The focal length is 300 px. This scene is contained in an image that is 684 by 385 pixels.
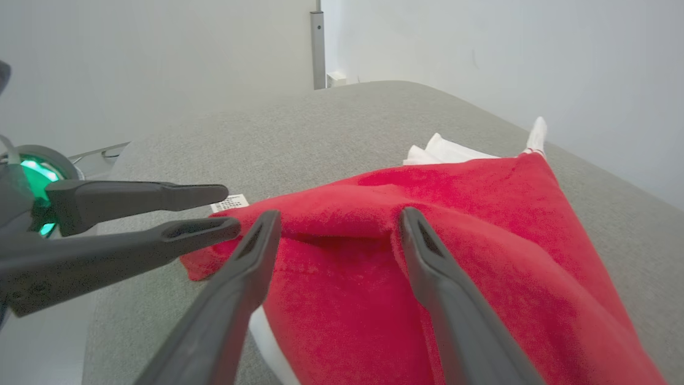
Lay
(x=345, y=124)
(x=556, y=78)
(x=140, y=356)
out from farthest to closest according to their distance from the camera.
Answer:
(x=556, y=78), (x=345, y=124), (x=140, y=356)

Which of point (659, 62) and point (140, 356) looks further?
point (659, 62)

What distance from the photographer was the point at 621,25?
386 mm

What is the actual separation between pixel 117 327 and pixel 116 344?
1.1 centimetres

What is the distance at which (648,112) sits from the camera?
377mm

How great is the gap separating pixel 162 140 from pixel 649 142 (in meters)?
0.625

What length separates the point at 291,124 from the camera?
0.352 metres

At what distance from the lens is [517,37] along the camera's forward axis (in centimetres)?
51.3

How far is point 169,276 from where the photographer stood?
195 mm

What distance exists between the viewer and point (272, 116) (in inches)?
15.08

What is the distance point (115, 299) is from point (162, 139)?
242mm

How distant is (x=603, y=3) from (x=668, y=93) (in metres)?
0.150

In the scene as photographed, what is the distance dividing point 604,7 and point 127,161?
636 mm

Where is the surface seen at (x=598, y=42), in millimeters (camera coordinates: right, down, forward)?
(361, -213, 415)

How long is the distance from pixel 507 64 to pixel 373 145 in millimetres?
409

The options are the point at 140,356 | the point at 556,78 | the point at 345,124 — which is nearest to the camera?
the point at 140,356

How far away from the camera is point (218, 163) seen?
30.4 cm

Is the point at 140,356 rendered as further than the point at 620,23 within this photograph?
No

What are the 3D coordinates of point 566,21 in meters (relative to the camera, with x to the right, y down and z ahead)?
(0.335, -0.256, 0.446)

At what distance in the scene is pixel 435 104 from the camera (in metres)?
0.369

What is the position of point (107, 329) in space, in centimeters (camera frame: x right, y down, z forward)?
(-13.2, 7.7, 16.6)

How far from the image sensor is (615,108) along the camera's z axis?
1.348ft
